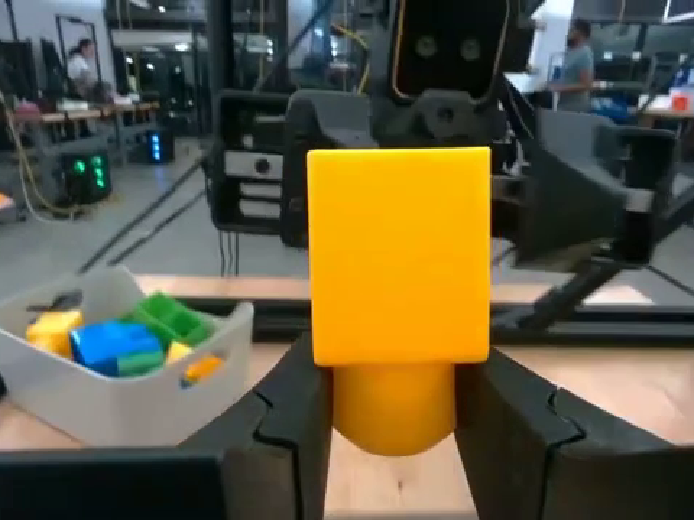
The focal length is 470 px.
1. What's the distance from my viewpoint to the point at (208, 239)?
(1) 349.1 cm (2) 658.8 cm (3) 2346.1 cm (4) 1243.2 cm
(1)
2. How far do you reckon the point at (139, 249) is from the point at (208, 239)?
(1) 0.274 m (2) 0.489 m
(2)
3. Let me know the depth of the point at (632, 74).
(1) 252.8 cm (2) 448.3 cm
(2)
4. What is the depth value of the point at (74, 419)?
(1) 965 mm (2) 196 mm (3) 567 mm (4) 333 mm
(4)
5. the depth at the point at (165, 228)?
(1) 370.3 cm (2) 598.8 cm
(1)
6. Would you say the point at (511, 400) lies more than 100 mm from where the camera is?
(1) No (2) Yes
(1)
